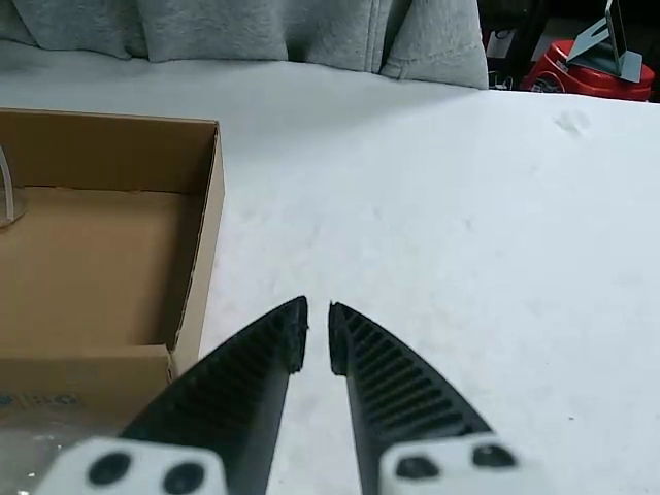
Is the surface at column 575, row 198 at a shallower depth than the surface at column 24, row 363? nope
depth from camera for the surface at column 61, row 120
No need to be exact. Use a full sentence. From the look of it, the surface at column 61, row 120 is 243 millimetres from the camera.
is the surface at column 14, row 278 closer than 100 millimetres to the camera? nope
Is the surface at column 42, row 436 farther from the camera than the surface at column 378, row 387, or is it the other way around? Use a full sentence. Of the surface at column 42, row 436 and the surface at column 378, row 387, the one with the larger depth is the surface at column 42, row 436.
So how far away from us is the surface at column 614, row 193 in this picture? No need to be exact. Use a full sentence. In this image, the depth of the surface at column 614, row 193 is roughly 353 millimetres.
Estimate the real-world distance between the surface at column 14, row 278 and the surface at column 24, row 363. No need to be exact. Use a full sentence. The distance from the surface at column 14, row 278 to the surface at column 24, row 363 is 102 millimetres.
